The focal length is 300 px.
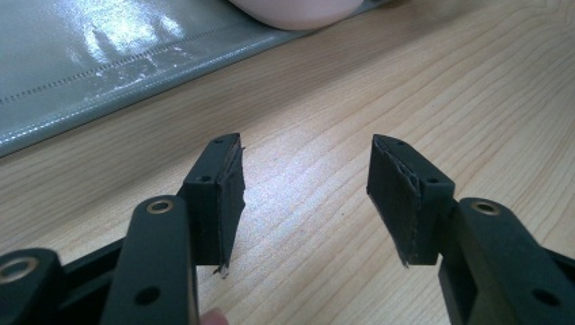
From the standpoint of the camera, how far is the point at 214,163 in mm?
86

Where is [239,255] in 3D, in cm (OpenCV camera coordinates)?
(-2.1, 4.1, 12.9)

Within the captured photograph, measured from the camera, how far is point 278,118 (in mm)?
169

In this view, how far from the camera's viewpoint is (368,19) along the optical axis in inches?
9.20

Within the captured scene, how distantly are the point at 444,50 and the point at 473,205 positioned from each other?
20.6cm

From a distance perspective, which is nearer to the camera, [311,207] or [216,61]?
[311,207]

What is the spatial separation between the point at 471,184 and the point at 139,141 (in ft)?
0.609

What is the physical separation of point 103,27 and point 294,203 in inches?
6.02

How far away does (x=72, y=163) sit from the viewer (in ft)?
0.439

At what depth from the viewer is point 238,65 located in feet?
0.600

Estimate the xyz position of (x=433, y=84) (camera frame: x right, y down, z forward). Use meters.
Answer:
(0.105, -0.056, 0.210)

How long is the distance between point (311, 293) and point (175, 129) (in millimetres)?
104

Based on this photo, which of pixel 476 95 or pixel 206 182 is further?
pixel 476 95

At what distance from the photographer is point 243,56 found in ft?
0.605

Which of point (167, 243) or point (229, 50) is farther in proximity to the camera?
point (229, 50)

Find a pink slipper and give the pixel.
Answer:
[299,12]

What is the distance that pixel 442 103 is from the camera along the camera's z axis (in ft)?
0.664

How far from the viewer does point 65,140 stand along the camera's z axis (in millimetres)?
139
